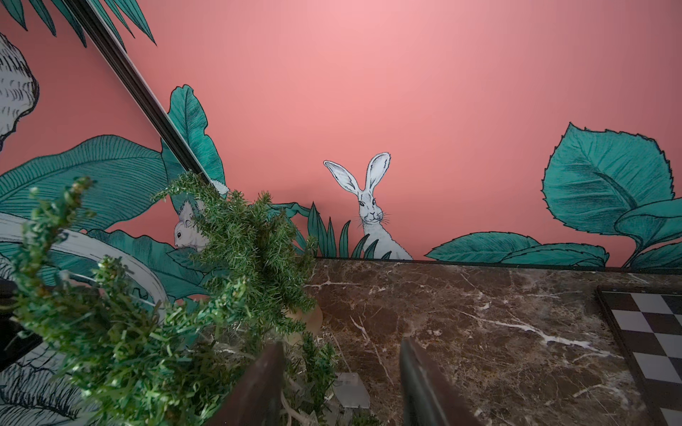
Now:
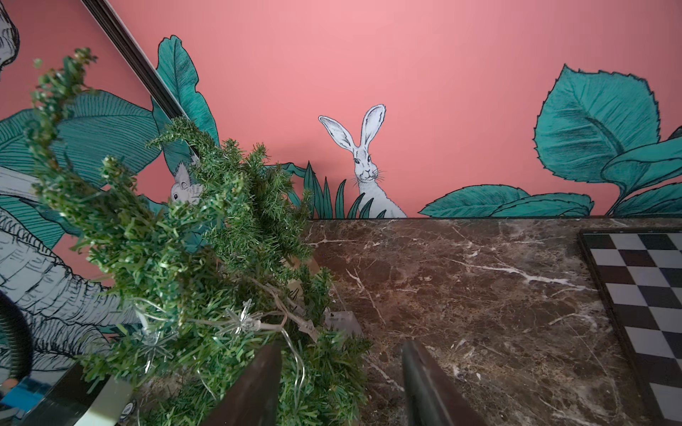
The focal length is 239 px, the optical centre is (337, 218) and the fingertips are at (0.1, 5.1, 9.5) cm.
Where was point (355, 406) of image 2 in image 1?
out of view
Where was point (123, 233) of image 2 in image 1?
[111, 353]
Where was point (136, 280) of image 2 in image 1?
[122, 403]
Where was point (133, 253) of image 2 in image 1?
[121, 375]
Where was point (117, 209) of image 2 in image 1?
[109, 323]
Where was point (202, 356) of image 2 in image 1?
out of view
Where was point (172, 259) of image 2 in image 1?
[164, 383]
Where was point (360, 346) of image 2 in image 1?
[367, 423]
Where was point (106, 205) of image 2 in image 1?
[96, 319]
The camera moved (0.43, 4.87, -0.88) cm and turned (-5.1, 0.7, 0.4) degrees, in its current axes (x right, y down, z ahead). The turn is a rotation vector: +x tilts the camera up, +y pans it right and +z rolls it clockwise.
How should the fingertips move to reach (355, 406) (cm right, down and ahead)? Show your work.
Same point in image 1: out of view, so can't triangulate
Estimated depth ≈ 21.5 cm
Right of the camera ≈ 1.6 cm
Down from the camera ≈ 15.7 cm
Offset = (right, down, depth) - fingertips = (1.6, 15.7, 21.5) - (0.1, 5.1, 9.5) = (1.5, 10.6, 12.0) cm
Between the fingers? no
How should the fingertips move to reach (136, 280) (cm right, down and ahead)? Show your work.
Same point in image 1: (122, 403)
Lens distortion: small
Corrected for the turn = (122, 403) rotated by (5.1, -0.7, -0.4) degrees = (131, 374)
Shift in y = 374 - 280 = 94 px
Pixels from centre = 374 - 218 = 156 px
Depth = (focal length × move down - pixels from centre × move ahead) / shift = (239 × 4.87 - 156 × (-0.88)) / 94 = (1163.93 - (-137.28)) / 94 = 1301.21 / 94 = 13.8 cm
Right of the camera ≈ -11.7 cm
Down from the camera ≈ 3.3 cm
Offset = (right, down, depth) - fingertips = (-11.7, 3.3, 13.8) - (0.1, 5.1, 9.5) = (-11.8, -1.8, 4.3) cm
Between the fingers? no
